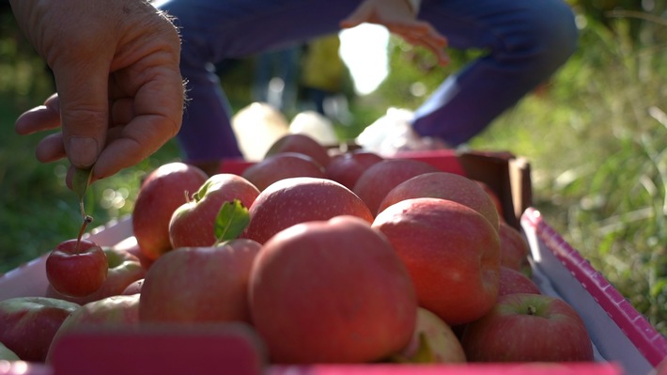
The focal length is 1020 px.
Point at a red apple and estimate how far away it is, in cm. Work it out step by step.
Position in the image: (332, 293)
Opposite edges: (251, 280), (416, 308)
Apparent span = sqrt((416 - 251)**2 + (308 - 280)**2) = 167 px
Real span ~ 7.7 cm
Depth = focal length * real span / apparent span = 1020 * 7.7 / 167 = 47.0 cm
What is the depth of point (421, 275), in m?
0.544
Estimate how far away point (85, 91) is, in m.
0.597
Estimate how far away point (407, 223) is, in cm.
55.0
